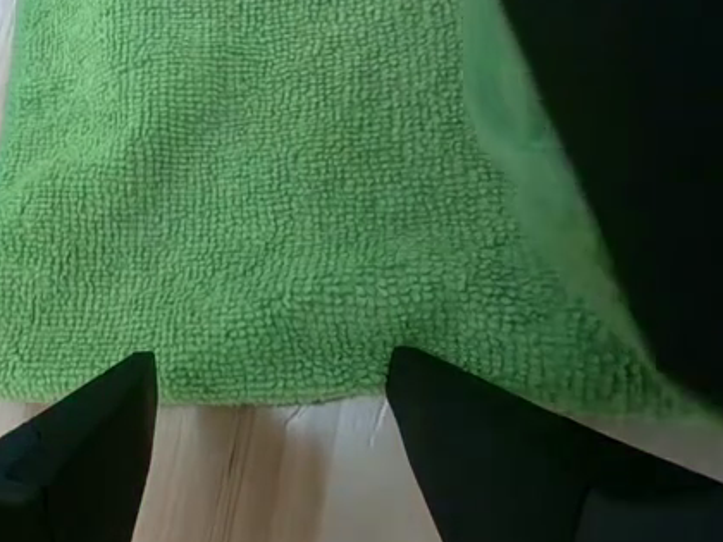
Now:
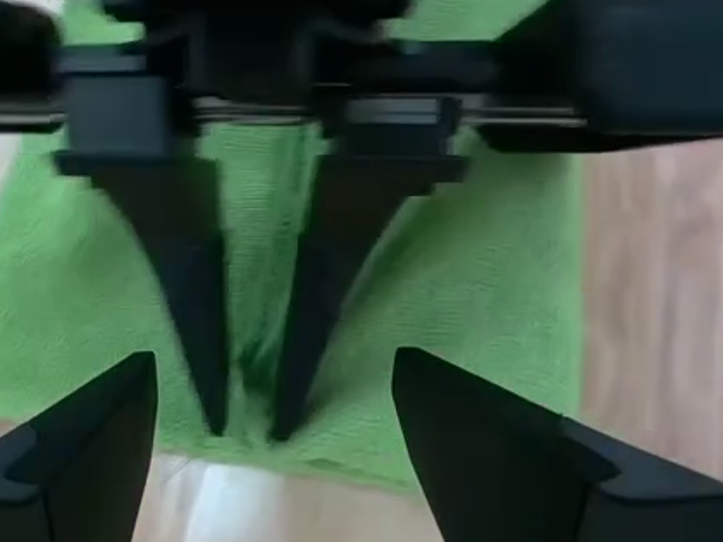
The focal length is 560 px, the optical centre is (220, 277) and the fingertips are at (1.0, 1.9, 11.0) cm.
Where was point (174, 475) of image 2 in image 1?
[294, 417]
